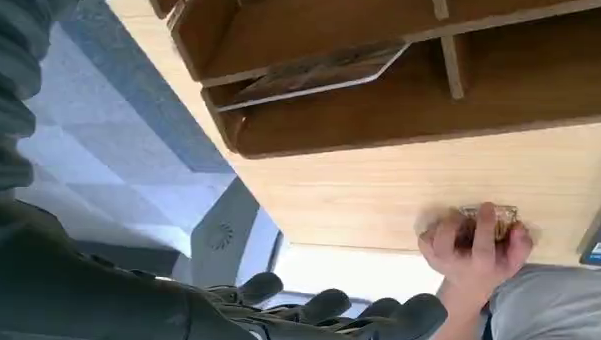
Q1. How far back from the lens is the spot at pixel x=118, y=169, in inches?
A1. Roughly 91.9 inches

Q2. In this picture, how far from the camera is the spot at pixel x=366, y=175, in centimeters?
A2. Roughly 44.1 centimeters

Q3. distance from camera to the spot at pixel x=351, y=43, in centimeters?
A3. Roughly 14.9 centimeters

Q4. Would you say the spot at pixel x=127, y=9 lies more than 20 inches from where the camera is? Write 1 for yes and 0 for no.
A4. 0

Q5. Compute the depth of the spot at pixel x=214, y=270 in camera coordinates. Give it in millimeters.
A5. Roughly 1276 millimeters

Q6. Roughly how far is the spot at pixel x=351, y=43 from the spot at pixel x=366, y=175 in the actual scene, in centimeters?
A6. Roughly 30.0 centimeters

